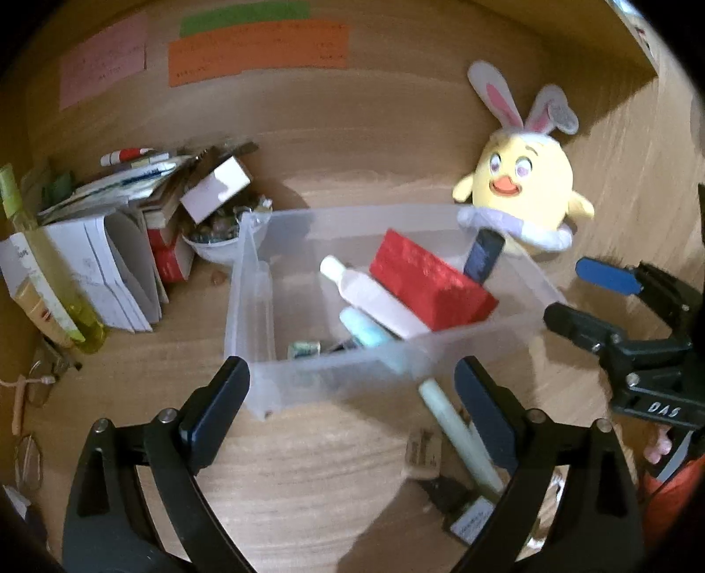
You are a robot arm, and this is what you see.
Q: Give me the range from the camera to the dark cylinder at <484, 256>. Roughly is fine.
A: I'd say 21 cm.
Q: How far from the camera would you say the red box at <427, 282> is? Roughly is fine.
A: Close to 24 cm.
Q: Distance of point <189, 262> from camera < 20 cm?
A: no
Q: So how far away from us is point <264, 190> in this picture? Roughly is fine.
A: About 32 cm from the camera.
